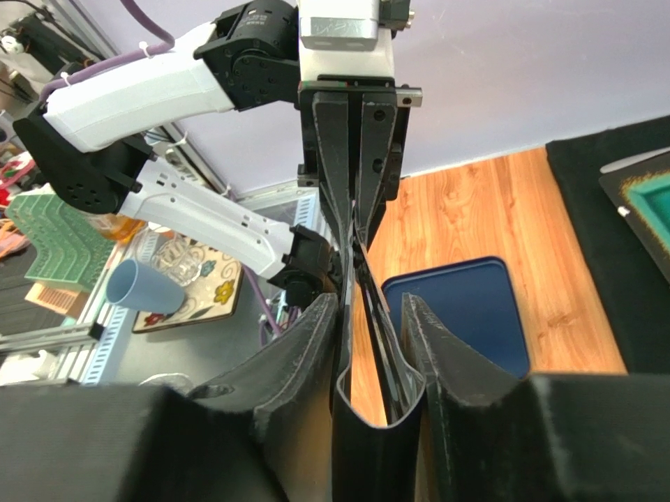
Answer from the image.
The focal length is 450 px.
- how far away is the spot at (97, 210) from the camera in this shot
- approximately 50.1 centimeters
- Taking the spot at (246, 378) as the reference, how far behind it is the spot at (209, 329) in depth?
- approximately 69.5 centimeters
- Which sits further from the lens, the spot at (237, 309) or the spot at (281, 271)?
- the spot at (237, 309)
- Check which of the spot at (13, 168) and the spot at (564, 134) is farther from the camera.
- the spot at (13, 168)
